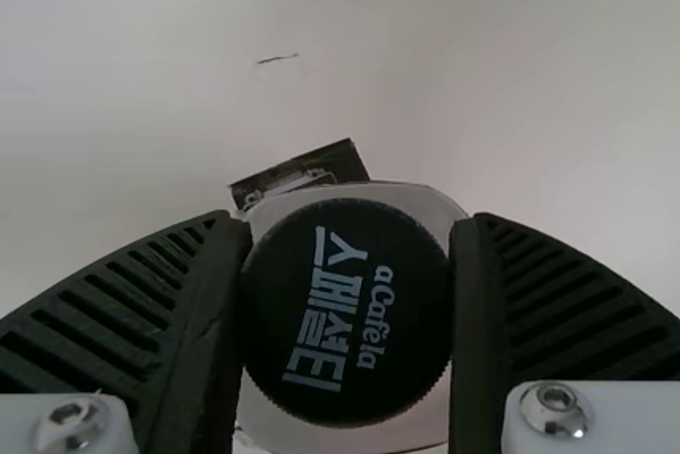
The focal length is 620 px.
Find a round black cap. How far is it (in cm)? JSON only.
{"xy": [346, 283], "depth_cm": 10.7}
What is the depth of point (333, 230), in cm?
10.9
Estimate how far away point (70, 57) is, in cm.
32.0
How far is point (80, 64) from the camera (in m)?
0.321
